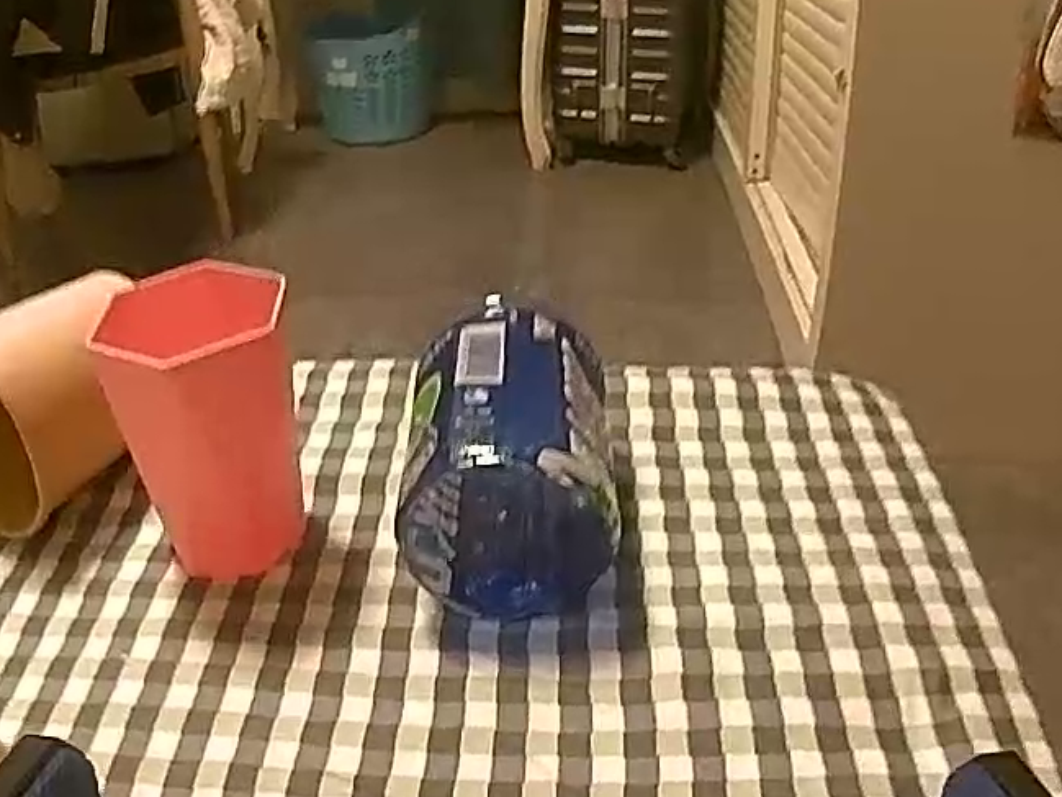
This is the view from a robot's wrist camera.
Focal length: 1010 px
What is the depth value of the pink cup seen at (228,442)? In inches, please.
About 12.1 inches.
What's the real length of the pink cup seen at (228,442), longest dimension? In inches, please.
About 4.3 inches.
